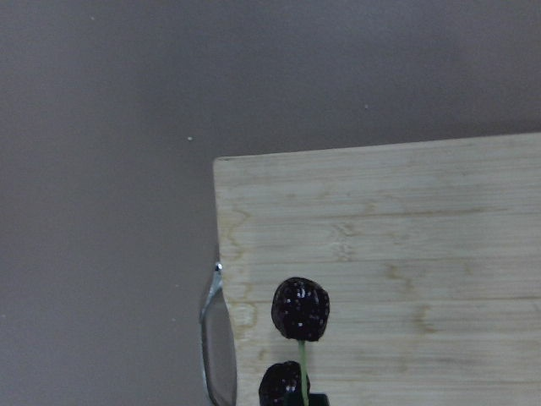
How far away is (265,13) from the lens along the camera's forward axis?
0.801 feet

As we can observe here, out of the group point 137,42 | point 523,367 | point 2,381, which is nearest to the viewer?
point 523,367

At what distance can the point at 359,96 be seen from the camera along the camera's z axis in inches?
9.37

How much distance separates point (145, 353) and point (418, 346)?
17.8 centimetres

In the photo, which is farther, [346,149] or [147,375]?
[147,375]

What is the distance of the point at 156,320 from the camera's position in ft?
0.87

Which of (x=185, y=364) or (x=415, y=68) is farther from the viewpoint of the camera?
(x=185, y=364)

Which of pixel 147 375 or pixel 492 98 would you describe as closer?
pixel 492 98

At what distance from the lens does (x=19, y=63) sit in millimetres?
272

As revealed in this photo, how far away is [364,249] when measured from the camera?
0.761ft

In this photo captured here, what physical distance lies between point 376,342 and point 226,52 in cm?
20.2

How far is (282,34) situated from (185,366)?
0.23 m

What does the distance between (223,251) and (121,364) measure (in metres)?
0.11

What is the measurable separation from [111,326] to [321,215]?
16.6cm

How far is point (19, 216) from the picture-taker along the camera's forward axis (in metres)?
0.28

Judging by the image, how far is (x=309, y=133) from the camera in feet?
0.80

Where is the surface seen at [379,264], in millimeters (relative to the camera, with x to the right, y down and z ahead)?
(64, 37, 231)

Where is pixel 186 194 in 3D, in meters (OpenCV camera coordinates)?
(-0.056, -0.005, 0.258)

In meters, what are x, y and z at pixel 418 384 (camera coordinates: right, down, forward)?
(0.087, 0.109, 0.232)

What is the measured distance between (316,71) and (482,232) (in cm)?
13.6

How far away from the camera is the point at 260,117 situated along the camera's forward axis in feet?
0.81

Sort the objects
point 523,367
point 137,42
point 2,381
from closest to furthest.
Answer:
point 523,367 → point 137,42 → point 2,381

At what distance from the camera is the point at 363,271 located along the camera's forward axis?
0.23 metres
